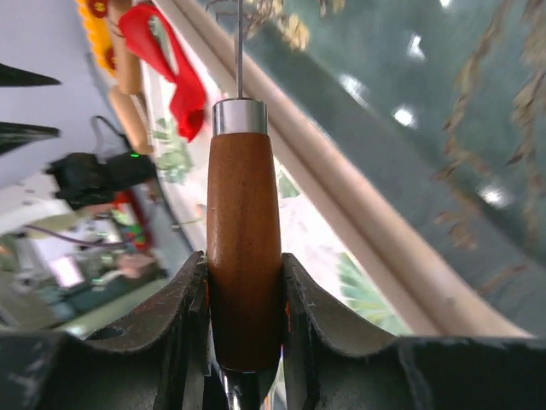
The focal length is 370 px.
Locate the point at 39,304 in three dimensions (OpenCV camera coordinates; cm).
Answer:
(-64.6, 27.5, 98.5)

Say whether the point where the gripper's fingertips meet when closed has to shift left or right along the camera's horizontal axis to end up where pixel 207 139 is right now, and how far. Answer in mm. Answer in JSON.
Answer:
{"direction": "left", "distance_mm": 47}

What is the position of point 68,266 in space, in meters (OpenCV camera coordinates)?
(-1.964, 0.586, 3.441)

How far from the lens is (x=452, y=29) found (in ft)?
0.359

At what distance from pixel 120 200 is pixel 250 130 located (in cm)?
94.3

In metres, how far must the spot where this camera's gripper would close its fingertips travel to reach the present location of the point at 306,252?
0.100

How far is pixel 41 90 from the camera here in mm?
766

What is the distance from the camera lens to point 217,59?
0.245 meters

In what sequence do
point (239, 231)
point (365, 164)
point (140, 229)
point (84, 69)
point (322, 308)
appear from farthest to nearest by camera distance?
point (140, 229) → point (84, 69) → point (365, 164) → point (239, 231) → point (322, 308)

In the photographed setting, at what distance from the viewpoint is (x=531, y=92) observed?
0.099 m

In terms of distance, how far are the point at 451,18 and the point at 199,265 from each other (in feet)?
0.351

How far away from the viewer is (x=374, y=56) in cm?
13.7

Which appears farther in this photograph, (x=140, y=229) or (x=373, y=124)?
(x=140, y=229)

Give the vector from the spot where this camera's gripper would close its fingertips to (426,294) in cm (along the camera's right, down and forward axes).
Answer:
(8.0, 1.9, 2.2)

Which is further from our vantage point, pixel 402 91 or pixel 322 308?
pixel 402 91

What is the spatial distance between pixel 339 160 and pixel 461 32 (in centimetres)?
8.6

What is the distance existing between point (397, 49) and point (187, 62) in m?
0.200

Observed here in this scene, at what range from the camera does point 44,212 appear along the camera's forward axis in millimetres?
558

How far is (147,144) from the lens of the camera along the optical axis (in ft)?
1.538

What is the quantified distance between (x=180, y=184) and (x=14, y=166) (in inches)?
24.28

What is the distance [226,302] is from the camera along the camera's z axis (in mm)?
115

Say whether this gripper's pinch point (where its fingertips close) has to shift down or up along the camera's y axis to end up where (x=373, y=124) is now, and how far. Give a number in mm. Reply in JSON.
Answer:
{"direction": "up", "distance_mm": 54}

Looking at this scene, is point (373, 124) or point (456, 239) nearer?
point (456, 239)

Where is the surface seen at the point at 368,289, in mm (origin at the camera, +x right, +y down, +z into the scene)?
(52, 45, 201)

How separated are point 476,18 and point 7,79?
357 millimetres

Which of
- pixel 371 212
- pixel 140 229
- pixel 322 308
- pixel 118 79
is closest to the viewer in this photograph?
pixel 322 308

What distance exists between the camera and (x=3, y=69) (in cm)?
30.4
